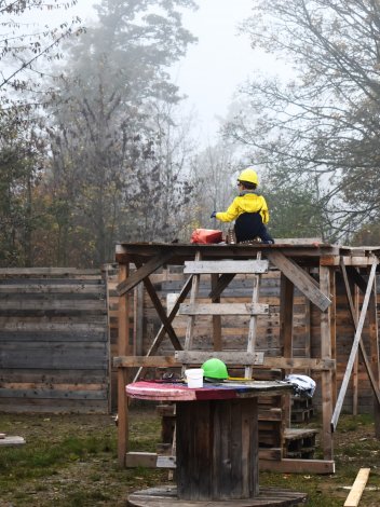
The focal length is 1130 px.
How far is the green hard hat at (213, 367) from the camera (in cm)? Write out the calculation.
Edge pixels: (201, 368), (227, 368)
Physical size: about 23.8 cm
Size in pixels = 227 - 201 = 26 px
Depth = focal length * physical size / size in pixels = 1130 * 23.8 / 26 = 1034.4 cm
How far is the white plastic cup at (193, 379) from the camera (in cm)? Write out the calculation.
Edge pixels: (193, 368), (193, 388)
Physical size: about 17.7 cm
Size in pixels = 388 - 368 = 20 px
Depth = focal length * physical size / size in pixels = 1130 * 17.7 / 20 = 1000.0 cm
